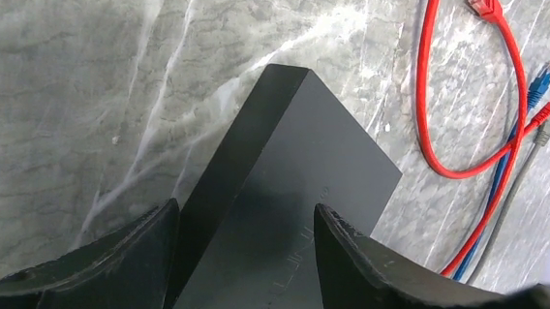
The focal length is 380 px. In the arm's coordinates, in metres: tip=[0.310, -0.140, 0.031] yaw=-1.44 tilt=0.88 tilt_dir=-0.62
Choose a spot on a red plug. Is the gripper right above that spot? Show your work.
Red plug: at (483, 1)
Where the gripper would land: (244, 211)
Offset right in the picture ≈ 0.205 m
Offset up in the picture ≈ 0.096 m
Picture right, in the arm's axes = (cos(yaw), sin(yaw)) = (cos(-1.44), sin(-1.44)) = (0.130, -0.991)
Picture up, in the arm's axes = (-sin(yaw), cos(yaw)) = (0.991, 0.130)
Move = offset right × picture right + offset up × picture up = 0.205 × (0.130, -0.991) + 0.096 × (0.991, 0.130) = (0.122, -0.191) m
New position = tip + move = (0.310, -0.140) + (0.122, -0.191) = (0.432, -0.331) m
Length of the move = √(0.122² + (-0.191)²) = 0.227 m
Lined up (within 0.02 m)? 0.227 ≥ 0.02, so no
